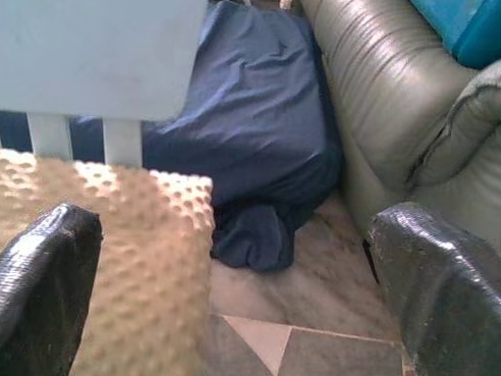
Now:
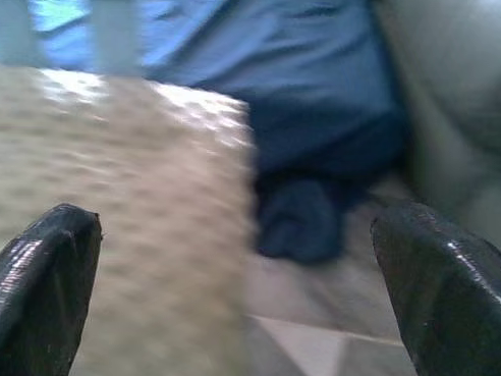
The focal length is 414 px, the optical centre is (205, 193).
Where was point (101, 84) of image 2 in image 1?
[112, 177]
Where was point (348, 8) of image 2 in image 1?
[299, 59]
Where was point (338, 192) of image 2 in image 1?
[288, 213]
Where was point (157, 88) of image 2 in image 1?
[152, 179]
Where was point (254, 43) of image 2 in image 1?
[220, 93]
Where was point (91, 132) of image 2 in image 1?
[110, 220]
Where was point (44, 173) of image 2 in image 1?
hidden
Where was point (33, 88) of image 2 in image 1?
[69, 187]
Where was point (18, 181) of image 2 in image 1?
hidden
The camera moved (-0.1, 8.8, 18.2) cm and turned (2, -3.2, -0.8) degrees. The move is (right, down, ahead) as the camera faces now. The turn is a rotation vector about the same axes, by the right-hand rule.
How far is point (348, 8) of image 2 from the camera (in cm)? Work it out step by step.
In image 1: (299, 59)
Lens distortion: small
Without the rotation = (299, 59) rotated by (-2, 3.2, 0.8) degrees = (324, 74)
Shift in y = 74 - 8 = 66 px
Pixels from centre = 74 - 193 = -119 px
Depth = (focal length · move down - pixels from centre · move ahead) / shift = (414 · 8.8 - (-119) · 18.2) / 66 = (3643.2 - (-2165.8)) / 66 = 5809 / 66 = 88.0 cm
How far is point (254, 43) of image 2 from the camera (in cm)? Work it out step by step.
In image 1: (220, 93)
Lens distortion: small
Without the rotation = (220, 93) rotated by (-2, 3.2, 0.8) degrees = (244, 108)
Shift in y = 108 - 43 = 65 px
Pixels from centre = 108 - 193 = -85 px
Depth = (focal length · move down - pixels from centre · move ahead) / shift = (414 · 8.8 - (-85) · 18.2) / 65 = (3643.2 - (-1547)) / 65 = 5190.2 / 65 = 79.8 cm
